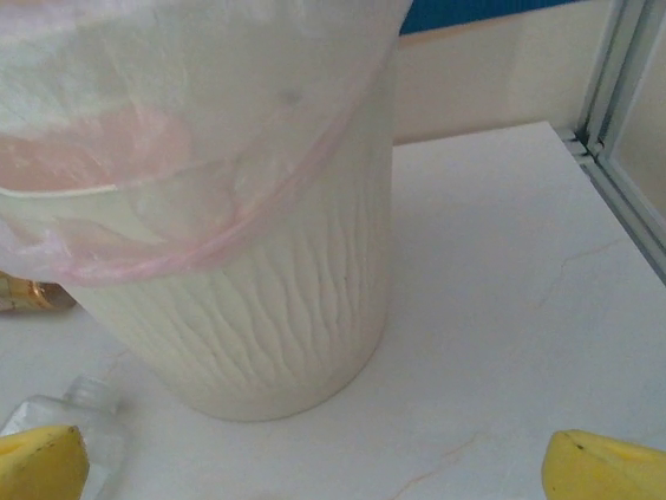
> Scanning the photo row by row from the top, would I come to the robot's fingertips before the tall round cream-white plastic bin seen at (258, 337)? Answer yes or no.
no
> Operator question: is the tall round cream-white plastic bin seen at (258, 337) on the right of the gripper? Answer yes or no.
no
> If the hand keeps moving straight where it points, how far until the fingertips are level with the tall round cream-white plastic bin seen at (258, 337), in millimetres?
approximately 157mm
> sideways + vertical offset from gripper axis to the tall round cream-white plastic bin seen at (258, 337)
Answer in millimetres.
left by 31mm, down by 76mm
